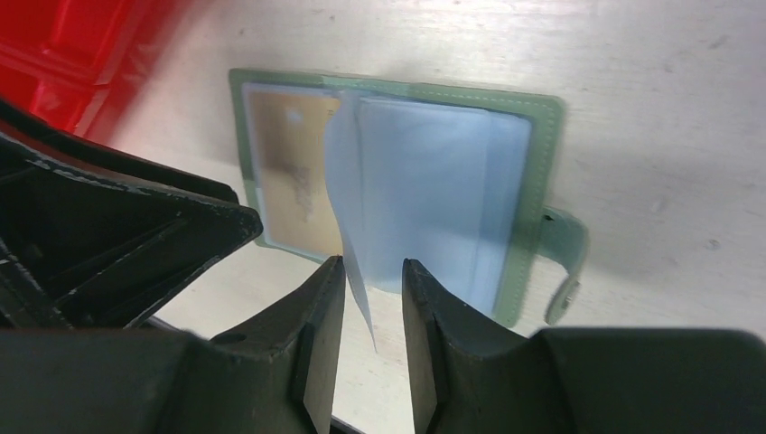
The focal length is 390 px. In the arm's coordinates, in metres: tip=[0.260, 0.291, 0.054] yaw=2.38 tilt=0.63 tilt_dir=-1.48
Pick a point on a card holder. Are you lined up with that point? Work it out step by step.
Card holder: pixel (395, 169)
Spot straight below the gripper: (414, 222)
Offset right in the image ≈ -0.011 m
Offset up in the image ≈ 0.023 m
Image right, in the arm's axes = (cos(yaw), sin(yaw)) = (cos(2.38), sin(2.38)) = (-0.724, 0.690)
Image up, in the arm's axes = (-sin(yaw), cos(yaw)) = (-0.690, -0.724)
Move = offset right × image right + offset up × image up = -0.011 × (-0.724, 0.690) + 0.023 × (-0.690, -0.724) = (-0.008, -0.024) m
Goal = tip + move = (0.260, 0.291) + (-0.008, -0.024) = (0.252, 0.267) m
Distance to move = √((-0.008)² + (-0.024)²) = 0.025 m
Lined up (within 0.02 m)? 0.025 ≥ 0.02, so no
